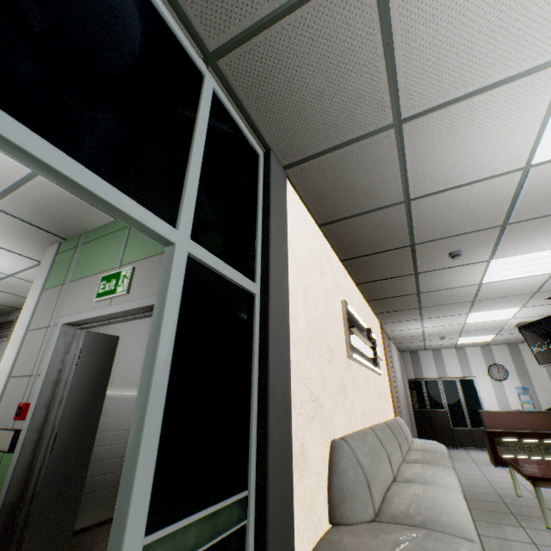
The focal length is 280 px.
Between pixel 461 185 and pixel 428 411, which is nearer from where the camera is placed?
pixel 461 185

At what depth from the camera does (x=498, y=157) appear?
240 centimetres

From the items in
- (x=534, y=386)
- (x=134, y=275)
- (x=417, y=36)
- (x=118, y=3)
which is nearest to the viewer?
(x=118, y=3)

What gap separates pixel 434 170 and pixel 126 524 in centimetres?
308

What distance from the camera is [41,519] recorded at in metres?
2.39

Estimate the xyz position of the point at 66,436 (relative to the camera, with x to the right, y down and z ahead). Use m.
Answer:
(-2.02, 1.55, 2.67)

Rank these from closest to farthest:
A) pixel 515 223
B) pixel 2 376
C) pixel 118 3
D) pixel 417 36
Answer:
pixel 118 3
pixel 417 36
pixel 2 376
pixel 515 223

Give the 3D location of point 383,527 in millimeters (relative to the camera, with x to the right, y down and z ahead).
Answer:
(690, 1609, 1760)

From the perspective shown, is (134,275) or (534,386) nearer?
(134,275)

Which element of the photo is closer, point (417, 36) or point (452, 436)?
point (417, 36)

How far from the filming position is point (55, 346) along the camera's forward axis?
8.96 feet

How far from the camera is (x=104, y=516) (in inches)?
139

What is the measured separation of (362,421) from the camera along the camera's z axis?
3443 millimetres

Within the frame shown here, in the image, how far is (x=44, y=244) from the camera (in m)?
3.71

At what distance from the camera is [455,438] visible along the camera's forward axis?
9.13m

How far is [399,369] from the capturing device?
27.9ft

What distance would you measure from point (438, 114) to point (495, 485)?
254 inches

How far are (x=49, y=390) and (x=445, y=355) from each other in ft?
39.3

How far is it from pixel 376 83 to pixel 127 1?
1474 millimetres

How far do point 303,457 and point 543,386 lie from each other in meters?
11.5

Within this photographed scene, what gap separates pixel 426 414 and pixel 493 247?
8289mm

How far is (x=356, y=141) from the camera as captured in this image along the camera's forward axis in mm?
2268

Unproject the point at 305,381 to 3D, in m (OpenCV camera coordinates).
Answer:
(0.22, 0.80, 2.08)
